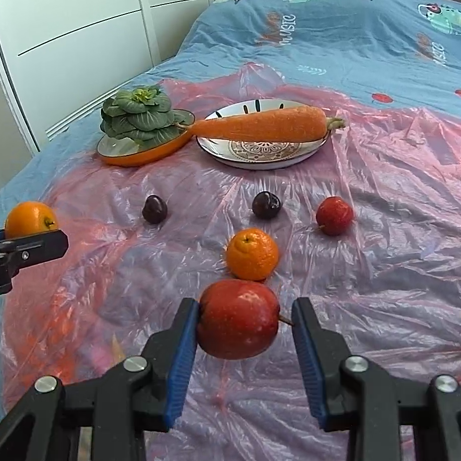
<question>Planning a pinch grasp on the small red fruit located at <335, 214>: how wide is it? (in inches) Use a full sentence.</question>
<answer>Side to side, the width of the small red fruit located at <335, 214> is about 1.3 inches.</answer>
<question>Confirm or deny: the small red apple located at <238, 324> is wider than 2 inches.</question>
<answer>Nope.</answer>
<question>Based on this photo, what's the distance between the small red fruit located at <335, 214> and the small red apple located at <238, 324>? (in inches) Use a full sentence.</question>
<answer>In the real scene, the small red fruit located at <335, 214> and the small red apple located at <238, 324> are separated by 7.6 inches, point to point.</answer>
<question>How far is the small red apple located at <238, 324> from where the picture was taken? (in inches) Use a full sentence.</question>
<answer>From the lens, the small red apple located at <238, 324> is about 4.0 inches away.</answer>
